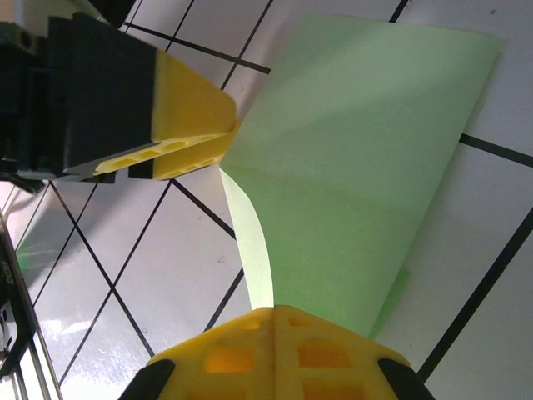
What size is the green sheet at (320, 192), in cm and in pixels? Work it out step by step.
Actual size: about 15.3 cm
Edges: (273, 297), (398, 23)
Size in pixels = sqrt((398 - 273)^2 + (297 - 23)^2) = 301 px
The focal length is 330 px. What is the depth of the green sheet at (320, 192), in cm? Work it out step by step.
Distance = focal length * actual size / size in pixels = 330 * 15.3 / 301 = 16.8 cm
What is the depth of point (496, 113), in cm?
13.5
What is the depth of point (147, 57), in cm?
12.3
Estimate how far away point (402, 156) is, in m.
0.15
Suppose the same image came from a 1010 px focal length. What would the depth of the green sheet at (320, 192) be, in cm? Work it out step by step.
Distance = focal length * actual size / size in pixels = 1010 * 15.3 / 301 = 51.3 cm
